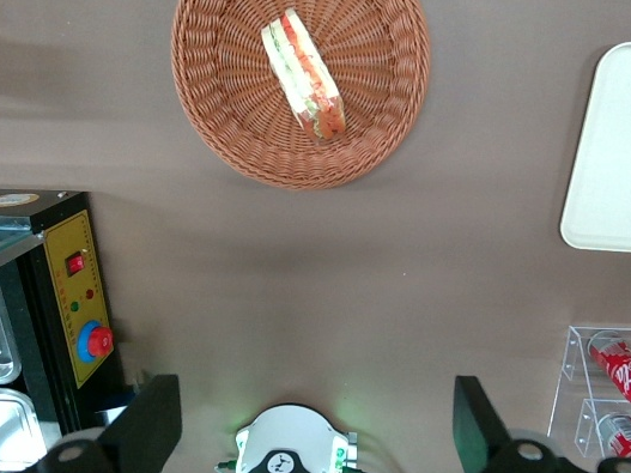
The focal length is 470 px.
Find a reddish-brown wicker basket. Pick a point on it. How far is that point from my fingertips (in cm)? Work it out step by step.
Where the fingertips would meet: pixel (320, 382), depth ≈ 16.3 cm
Reddish-brown wicker basket: pixel (208, 120), depth ≈ 56.5 cm
Forward = object depth − fingertip depth = 56.5 − 16.3 = 40.2 cm
Right of the fingertips ≈ -16.6 cm
Down from the fingertips ≈ -19.1 cm
Total distance = √(forward² + right² + down²) = √(40.2² + (-16.6)² + (-19.1)²) = 47.5 cm
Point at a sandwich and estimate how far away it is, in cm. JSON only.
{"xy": [304, 73], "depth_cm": 48.6}
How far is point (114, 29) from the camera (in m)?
0.568
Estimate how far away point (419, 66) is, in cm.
52.6
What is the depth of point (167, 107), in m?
0.598
